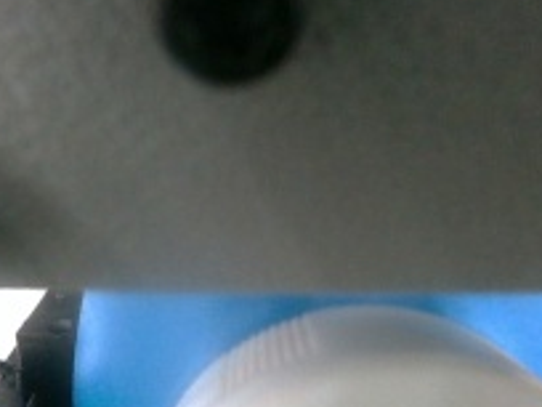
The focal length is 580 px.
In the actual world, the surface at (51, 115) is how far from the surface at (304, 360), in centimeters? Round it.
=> My estimate is 4 cm.
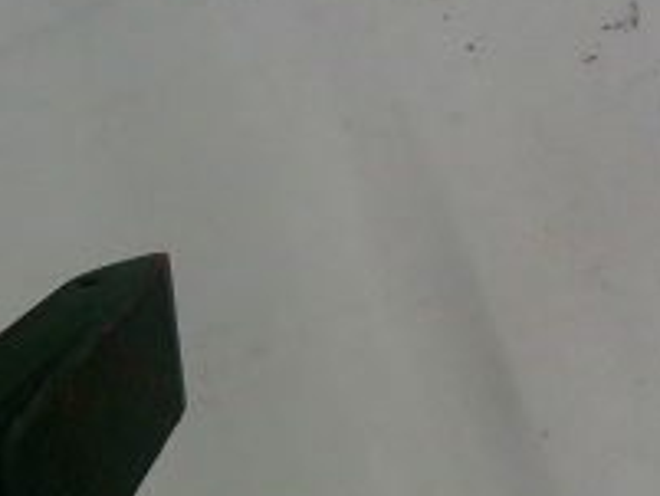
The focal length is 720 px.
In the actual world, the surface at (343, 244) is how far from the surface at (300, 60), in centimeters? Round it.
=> My estimate is 7 cm.
